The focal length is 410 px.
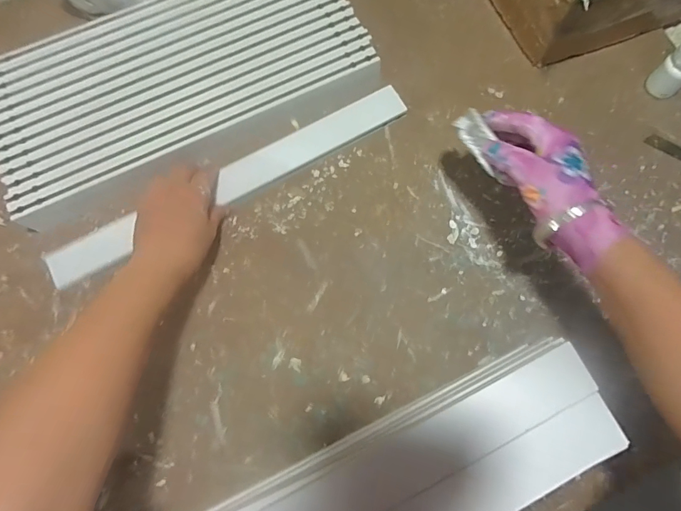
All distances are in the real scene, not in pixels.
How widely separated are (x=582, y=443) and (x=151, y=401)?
0.396m

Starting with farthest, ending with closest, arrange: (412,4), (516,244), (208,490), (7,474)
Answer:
(412,4), (516,244), (208,490), (7,474)

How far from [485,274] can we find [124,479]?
41.9cm

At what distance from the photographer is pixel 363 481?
29.6cm

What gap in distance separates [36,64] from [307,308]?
42.4 centimetres

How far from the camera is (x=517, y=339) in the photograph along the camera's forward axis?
1.388 feet

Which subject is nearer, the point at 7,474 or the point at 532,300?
the point at 7,474

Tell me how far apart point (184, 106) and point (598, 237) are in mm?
447

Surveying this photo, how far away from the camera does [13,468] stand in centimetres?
24.1

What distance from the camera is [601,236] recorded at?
297 millimetres

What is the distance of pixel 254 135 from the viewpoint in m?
0.498

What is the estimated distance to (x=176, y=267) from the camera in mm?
374

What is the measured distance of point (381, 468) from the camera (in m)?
0.297

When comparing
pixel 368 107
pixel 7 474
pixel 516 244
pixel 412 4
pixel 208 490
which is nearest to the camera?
pixel 7 474

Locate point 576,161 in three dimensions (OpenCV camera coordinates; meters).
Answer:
(0.195, -0.077, 0.321)

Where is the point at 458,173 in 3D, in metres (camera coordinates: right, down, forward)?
(0.142, -0.098, 0.479)

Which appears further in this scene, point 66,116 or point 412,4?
point 412,4

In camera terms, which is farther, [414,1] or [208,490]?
[414,1]

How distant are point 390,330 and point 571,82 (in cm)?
39.4

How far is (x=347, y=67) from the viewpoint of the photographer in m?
0.483

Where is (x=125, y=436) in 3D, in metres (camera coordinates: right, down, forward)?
(-0.211, 0.179, 0.425)

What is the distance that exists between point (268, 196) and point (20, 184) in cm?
25.5

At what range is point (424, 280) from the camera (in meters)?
0.445
